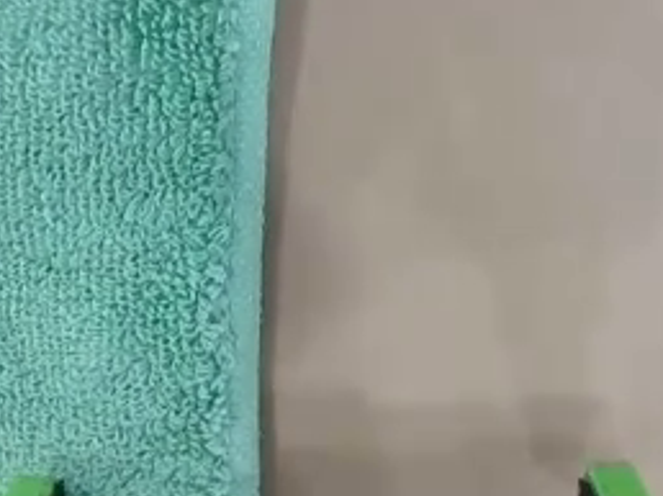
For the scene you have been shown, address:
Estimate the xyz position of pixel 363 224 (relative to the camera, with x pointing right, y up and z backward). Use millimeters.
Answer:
(5, 4, -143)

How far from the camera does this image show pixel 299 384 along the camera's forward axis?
0.150m

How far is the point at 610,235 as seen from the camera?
0.474 ft

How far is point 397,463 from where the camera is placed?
0.505 feet

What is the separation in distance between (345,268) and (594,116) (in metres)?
0.046

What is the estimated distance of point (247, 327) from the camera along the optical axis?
14.6cm

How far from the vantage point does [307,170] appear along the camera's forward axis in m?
0.141

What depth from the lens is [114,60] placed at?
0.442 feet

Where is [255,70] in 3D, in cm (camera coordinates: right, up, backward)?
(-1.1, 2.6, -13.6)

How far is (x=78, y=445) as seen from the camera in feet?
0.496

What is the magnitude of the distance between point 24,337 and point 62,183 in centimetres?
2.7

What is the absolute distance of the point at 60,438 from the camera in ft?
0.495

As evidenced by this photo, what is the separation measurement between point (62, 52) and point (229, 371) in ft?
0.185

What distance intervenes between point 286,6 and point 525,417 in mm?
77

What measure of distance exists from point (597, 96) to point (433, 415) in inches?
2.28

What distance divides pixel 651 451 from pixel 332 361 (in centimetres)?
5.9

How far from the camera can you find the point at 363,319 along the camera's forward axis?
14.7 cm

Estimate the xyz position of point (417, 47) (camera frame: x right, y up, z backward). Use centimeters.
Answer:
(1.3, 3.0, -13.7)
